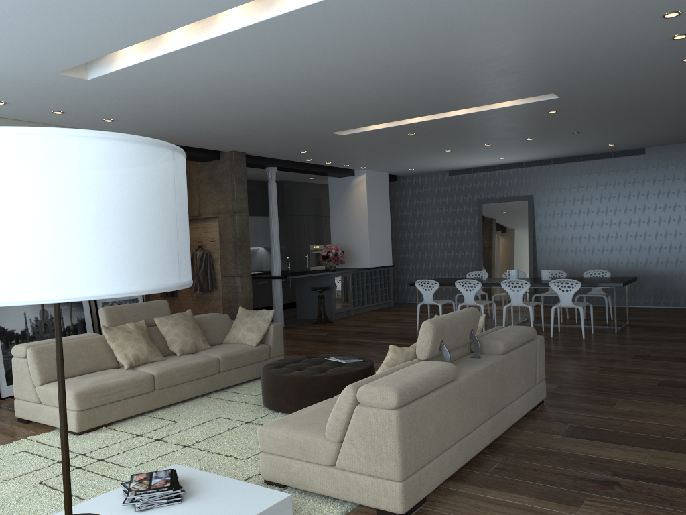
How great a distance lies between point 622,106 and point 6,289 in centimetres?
765

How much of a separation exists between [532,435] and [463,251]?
30.0 ft

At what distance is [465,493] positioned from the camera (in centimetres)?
339

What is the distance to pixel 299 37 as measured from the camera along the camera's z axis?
4.41m

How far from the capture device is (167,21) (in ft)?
13.1

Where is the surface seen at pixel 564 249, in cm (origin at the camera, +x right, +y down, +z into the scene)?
(448, -17, 1202)

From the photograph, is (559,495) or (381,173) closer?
(559,495)

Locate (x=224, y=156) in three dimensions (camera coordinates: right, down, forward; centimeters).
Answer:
(-187, -160, 942)

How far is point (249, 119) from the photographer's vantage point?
7.13 metres

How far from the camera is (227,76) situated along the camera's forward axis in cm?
530

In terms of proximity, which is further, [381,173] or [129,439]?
[381,173]

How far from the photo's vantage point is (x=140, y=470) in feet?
12.9

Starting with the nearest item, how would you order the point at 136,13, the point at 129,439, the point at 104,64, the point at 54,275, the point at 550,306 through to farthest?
the point at 54,275 → the point at 136,13 → the point at 129,439 → the point at 104,64 → the point at 550,306

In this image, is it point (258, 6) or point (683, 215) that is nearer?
point (258, 6)

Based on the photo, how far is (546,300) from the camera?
12.3 m

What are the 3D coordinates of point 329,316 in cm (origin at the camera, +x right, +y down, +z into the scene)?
(-25, 115, 1151)

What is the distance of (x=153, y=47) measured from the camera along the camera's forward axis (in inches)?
185

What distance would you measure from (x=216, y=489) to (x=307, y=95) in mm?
4146

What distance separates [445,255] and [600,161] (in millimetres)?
3777

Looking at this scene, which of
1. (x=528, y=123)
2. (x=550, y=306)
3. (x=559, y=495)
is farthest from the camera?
(x=550, y=306)

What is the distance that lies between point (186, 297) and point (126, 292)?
9.19 m

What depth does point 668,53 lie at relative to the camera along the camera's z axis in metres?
5.24

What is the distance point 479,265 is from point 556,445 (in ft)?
29.5
